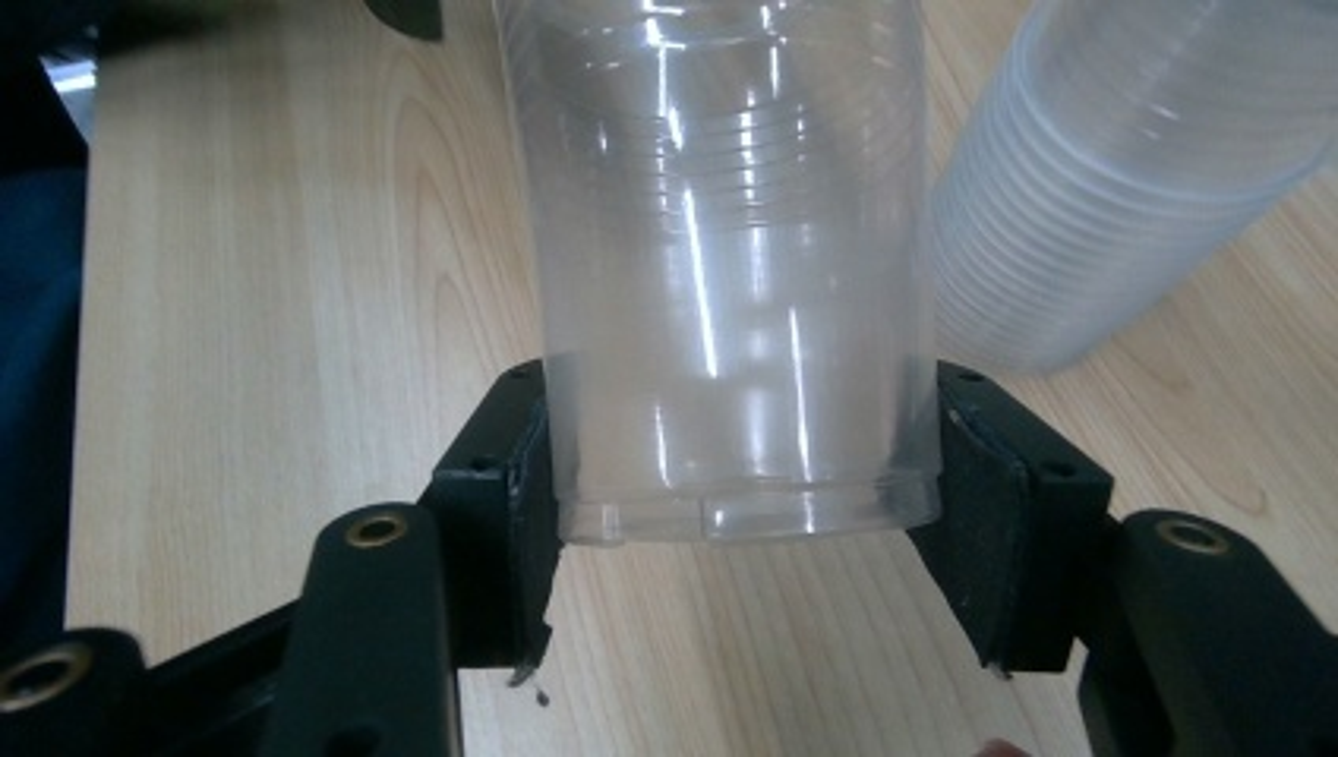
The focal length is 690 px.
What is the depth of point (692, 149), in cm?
7.7
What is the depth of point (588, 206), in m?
0.081
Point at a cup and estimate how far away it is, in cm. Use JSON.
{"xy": [733, 266], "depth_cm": 7.8}
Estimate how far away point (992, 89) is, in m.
0.172
